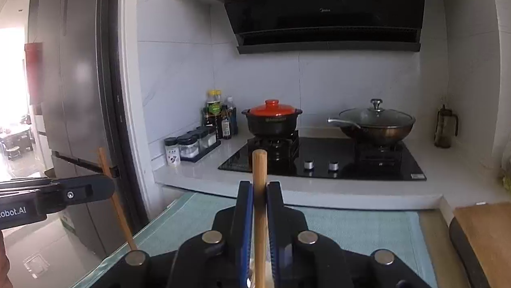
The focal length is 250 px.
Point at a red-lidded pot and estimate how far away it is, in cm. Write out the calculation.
Pixel: (274, 120)
Edges: (246, 110), (295, 128)
Apparent size = sqrt((295 - 246)^2 + (128 - 110)^2) = 52 px
True size ≈ 21.6 cm
Distance from the camera = focal length * true size / apparent size = 250 * 21.6 / 52 = 103.8 cm
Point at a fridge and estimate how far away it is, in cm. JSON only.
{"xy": [72, 9], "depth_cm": 84.9}
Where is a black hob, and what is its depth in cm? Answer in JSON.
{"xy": [312, 162], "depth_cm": 84.5}
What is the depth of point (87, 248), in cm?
136.7
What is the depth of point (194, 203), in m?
0.785
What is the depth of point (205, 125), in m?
1.204
